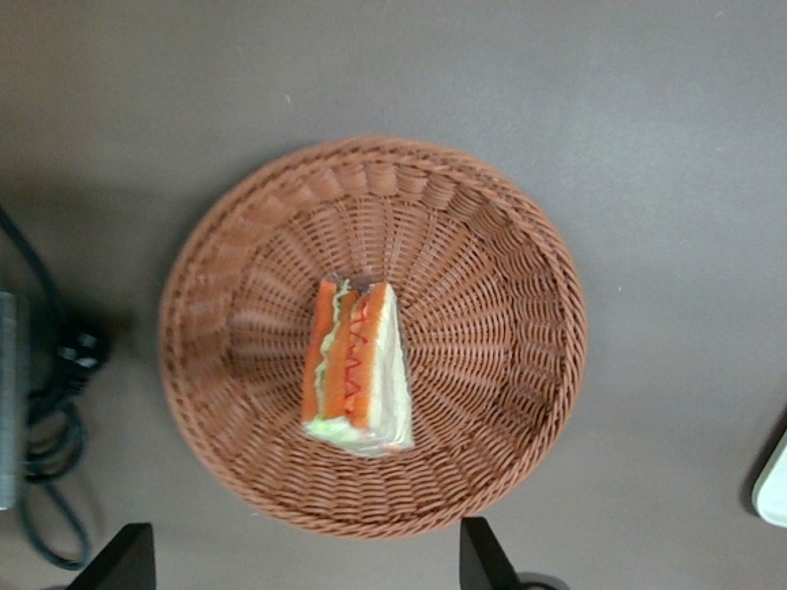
Q1. From this photo, how wide is the basket? A rough figure will do.
A1. It's about 288 millimetres across.

Q2. What depth does the camera see the basket at? A rough figure will do.
A2. Somewhere near 404 millimetres.

Q3. the depth at the sandwich? A rough figure will do.
A3. Roughly 312 millimetres from the viewpoint.

